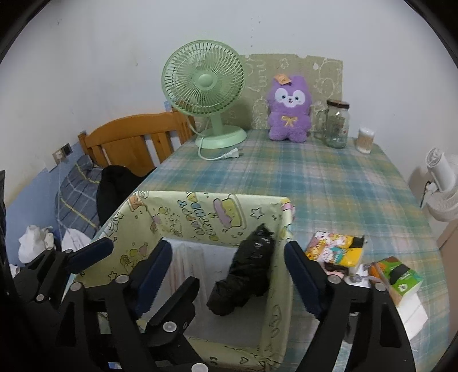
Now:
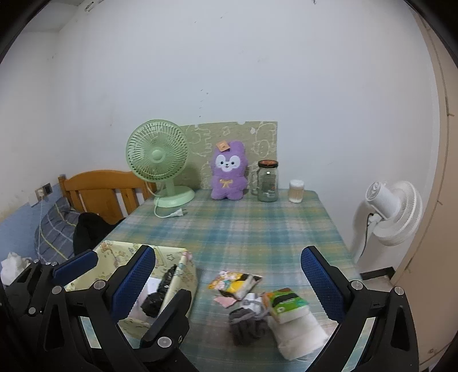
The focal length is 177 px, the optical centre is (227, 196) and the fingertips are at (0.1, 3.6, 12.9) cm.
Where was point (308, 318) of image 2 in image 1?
[414, 296]
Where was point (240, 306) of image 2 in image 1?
[348, 283]
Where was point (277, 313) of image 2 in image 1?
[399, 292]
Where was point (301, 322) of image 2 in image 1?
[409, 302]
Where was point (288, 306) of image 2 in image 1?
[409, 282]
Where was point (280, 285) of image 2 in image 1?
[380, 252]
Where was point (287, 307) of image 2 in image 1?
[409, 283]
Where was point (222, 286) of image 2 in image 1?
[330, 257]
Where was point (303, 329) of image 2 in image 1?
[412, 310]
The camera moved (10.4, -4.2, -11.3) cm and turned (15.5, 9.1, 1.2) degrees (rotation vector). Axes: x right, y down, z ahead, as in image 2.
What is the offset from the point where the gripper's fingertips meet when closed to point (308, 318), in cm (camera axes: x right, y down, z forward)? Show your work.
Match in image 1: (414, 296)
Lens distortion: too large to triangulate
Depth ≈ 21.0 cm
Right of the camera ≈ 12.9 cm
Down from the camera ≈ 19.5 cm
From the fingertips = (right, down, depth) − fingertips = (12.9, 19.5, 21.0) − (0.1, 3.6, 12.9) = (12.8, 15.9, 8.1) cm
If I closed now, would that point be between the fingertips? no
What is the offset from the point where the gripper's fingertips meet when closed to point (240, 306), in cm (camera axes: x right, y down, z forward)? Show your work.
Match in image 1: (348, 283)
Lens distortion: too large to triangulate
Depth ≈ 26.6 cm
Right of the camera ≈ 2.1 cm
Down from the camera ≈ 19.2 cm
From the fingertips = (right, down, depth) − fingertips = (2.1, 19.2, 26.6) − (0.1, 3.6, 12.9) = (2.0, 15.6, 13.7) cm
If I closed now, would that point be between the fingertips? no
